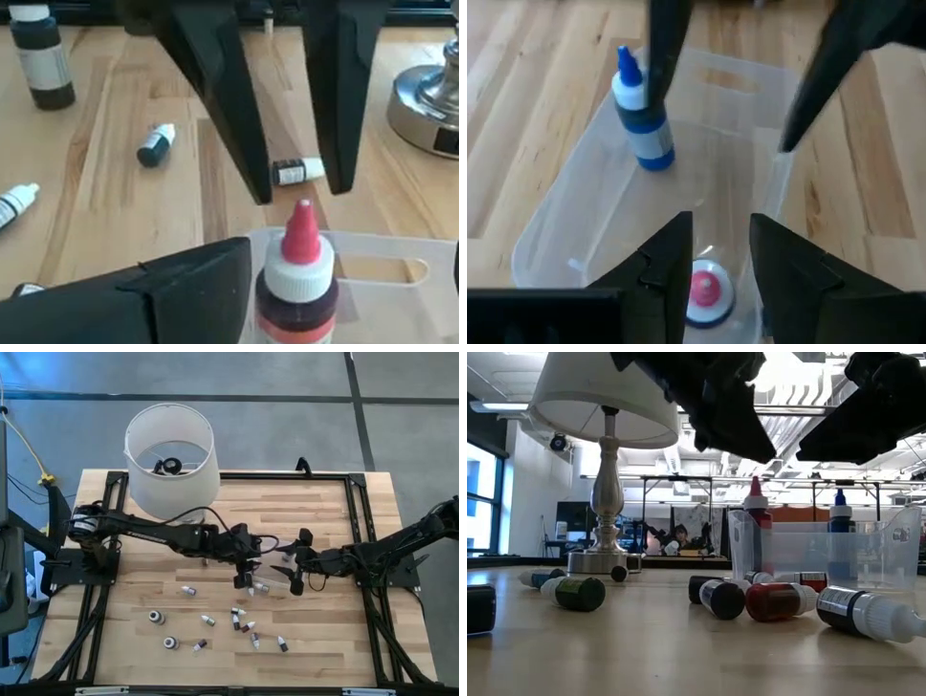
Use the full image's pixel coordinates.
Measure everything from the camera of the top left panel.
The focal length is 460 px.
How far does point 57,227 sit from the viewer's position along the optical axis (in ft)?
1.097

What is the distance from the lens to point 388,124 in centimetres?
42.9

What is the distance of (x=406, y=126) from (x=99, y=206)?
262 mm

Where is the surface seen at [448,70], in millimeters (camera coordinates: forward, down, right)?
(389, -91, 195)

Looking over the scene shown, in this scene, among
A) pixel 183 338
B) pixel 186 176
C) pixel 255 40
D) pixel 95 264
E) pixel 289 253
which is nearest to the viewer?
pixel 183 338

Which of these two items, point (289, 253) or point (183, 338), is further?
point (289, 253)

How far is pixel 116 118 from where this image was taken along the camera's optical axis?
1.439 ft

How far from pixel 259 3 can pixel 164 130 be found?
28.6 cm

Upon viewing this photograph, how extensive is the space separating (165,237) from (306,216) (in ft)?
0.571

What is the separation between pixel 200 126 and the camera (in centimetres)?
42.9

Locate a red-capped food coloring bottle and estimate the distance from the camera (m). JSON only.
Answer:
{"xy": [297, 308], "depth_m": 0.178}

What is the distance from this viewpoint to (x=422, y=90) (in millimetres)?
407

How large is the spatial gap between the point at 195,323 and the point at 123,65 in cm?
47.9

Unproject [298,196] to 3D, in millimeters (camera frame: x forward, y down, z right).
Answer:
(353, 19, 53)

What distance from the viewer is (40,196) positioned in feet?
1.179

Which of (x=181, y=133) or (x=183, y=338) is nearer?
(x=183, y=338)

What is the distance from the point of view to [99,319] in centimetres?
5.8

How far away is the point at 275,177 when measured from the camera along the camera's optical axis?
36.0 centimetres
